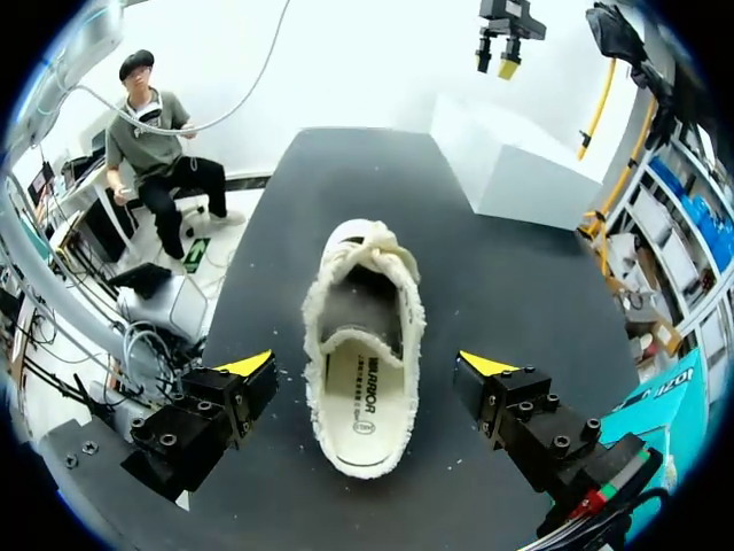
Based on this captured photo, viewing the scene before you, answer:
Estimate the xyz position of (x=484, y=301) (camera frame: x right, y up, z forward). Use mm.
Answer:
(146, -36, 279)

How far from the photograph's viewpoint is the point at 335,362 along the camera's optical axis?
19.6cm

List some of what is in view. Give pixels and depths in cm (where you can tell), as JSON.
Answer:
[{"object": "shoe", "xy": [361, 346]}, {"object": "laces", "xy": [369, 243]}, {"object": "insole", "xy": [358, 396], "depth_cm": 18.0}]

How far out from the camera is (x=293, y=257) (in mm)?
301

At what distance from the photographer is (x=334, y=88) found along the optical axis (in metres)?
1.15

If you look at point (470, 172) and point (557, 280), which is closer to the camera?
point (557, 280)

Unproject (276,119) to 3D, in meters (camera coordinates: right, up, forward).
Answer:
(-0.600, 0.998, 1.280)

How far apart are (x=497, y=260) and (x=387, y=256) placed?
212mm

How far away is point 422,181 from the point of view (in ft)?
1.43

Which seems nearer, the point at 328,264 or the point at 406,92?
the point at 328,264

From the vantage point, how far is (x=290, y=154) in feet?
1.60

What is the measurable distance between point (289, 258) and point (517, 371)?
28.2 cm

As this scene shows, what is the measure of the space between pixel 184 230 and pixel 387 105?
1597mm

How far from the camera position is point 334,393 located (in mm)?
178

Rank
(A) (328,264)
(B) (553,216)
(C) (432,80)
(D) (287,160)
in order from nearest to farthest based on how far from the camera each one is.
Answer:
(A) (328,264), (B) (553,216), (D) (287,160), (C) (432,80)

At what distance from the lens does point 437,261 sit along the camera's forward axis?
314 millimetres

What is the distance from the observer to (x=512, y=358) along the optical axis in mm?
231

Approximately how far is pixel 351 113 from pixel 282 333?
1.49 metres
